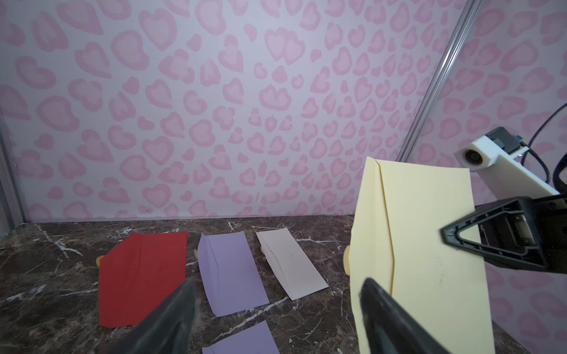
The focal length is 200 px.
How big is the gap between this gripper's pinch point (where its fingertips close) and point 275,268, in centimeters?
43.6

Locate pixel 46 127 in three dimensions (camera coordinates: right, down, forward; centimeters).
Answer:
(-51.3, -10.2, 44.0)

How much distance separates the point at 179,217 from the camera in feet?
1.994

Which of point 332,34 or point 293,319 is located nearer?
point 293,319

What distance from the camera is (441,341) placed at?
7.37 inches

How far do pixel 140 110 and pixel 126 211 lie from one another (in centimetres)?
27.8

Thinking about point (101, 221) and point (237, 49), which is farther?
point (101, 221)

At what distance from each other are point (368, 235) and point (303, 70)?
50.9 cm

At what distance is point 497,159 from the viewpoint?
0.745ft

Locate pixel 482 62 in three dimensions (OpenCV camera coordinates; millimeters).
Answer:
(656, -340, 632)

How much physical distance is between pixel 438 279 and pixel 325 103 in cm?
54.4

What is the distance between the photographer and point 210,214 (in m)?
0.662

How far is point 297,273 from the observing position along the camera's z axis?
1.660 feet

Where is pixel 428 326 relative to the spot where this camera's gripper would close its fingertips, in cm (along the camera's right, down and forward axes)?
(14.5, 8.4, 9.4)

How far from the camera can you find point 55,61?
0.404 meters

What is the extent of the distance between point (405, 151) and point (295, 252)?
0.619 meters

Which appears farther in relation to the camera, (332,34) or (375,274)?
(332,34)

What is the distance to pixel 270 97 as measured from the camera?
57.9 centimetres

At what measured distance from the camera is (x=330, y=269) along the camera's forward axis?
54.6cm

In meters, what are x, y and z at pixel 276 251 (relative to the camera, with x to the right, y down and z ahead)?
(-0.003, 0.197, 0.558)

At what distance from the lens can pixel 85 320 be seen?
326 mm

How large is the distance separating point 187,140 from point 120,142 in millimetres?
153

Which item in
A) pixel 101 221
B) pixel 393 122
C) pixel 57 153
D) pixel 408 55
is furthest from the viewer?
pixel 393 122

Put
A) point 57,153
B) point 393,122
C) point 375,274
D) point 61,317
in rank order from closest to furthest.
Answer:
point 375,274, point 61,317, point 57,153, point 393,122

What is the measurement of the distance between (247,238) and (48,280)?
1.314 ft

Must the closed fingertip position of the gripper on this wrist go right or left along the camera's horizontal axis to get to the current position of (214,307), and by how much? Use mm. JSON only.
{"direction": "left", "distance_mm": 122}

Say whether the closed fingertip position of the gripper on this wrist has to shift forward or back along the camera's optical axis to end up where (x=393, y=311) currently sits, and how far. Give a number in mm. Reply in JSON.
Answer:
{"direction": "back", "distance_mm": 22}
